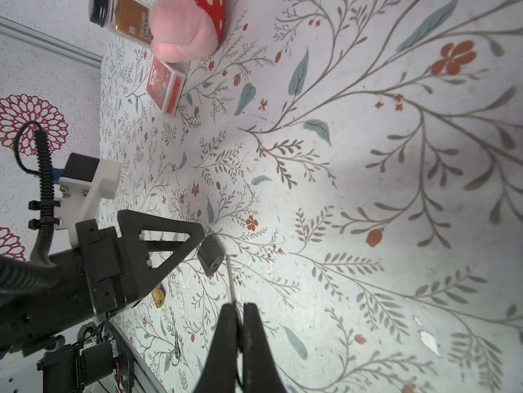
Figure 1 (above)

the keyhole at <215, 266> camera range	23.3cm
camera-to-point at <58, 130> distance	62.7cm
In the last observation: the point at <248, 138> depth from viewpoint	21.0cm
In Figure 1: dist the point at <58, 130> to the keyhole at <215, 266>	76.1cm
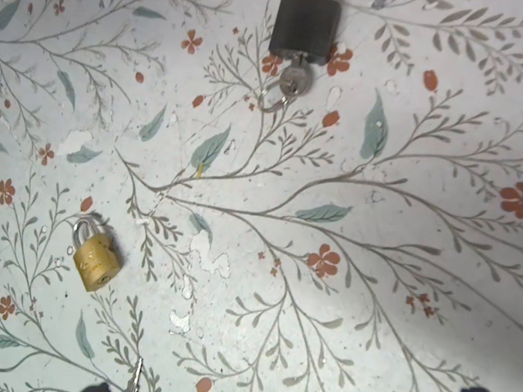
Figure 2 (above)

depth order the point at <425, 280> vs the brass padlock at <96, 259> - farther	The brass padlock at <96, 259>
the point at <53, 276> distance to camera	26.7cm
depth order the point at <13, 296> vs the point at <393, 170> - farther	The point at <13, 296>
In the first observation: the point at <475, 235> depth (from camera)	11.3cm
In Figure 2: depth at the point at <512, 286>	15.1cm
